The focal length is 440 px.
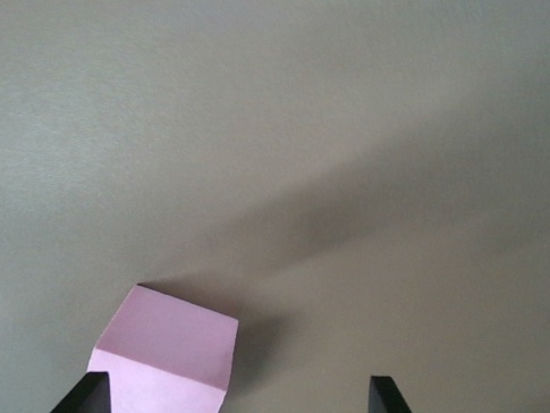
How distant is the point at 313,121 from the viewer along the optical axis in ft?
0.701

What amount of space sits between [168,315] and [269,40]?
14.5 centimetres

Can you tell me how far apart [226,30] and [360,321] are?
0.547 feet

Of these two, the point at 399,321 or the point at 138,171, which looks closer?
the point at 138,171

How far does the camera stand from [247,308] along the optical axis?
9.66 inches

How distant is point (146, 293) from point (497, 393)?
21.6 centimetres

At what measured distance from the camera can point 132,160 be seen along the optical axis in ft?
0.726

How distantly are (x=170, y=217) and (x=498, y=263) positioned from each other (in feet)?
0.576

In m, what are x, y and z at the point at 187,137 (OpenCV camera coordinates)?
(-0.043, -0.033, 0.217)

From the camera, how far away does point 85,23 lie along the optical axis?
7.99 inches

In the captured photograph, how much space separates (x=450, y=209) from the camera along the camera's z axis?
0.225 metres

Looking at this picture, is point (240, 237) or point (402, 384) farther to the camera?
point (402, 384)

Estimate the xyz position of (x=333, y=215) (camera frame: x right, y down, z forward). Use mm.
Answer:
(30, 5, 227)

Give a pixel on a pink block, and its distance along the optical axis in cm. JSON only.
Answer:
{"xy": [168, 379], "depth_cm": 19.1}

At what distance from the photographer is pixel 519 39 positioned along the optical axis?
0.201m

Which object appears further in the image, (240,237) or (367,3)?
(240,237)

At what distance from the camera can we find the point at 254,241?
0.765ft

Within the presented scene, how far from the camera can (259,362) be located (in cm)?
25.6
